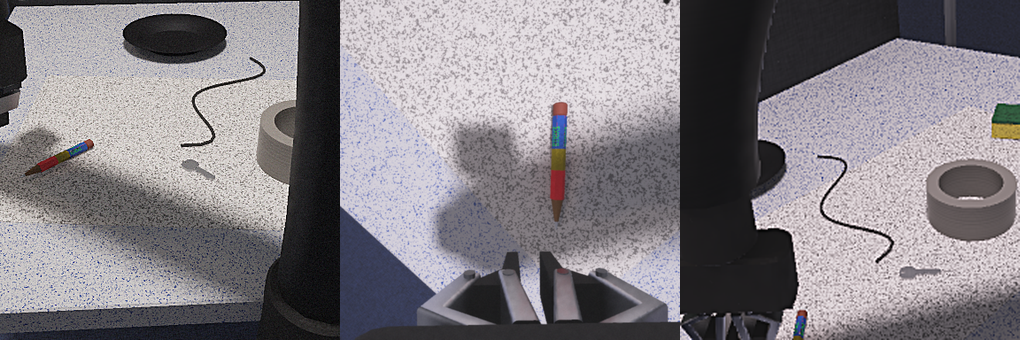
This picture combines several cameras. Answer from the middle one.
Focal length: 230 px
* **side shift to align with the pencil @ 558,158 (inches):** 1.1 to the right
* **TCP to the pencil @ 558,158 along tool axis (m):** 0.051
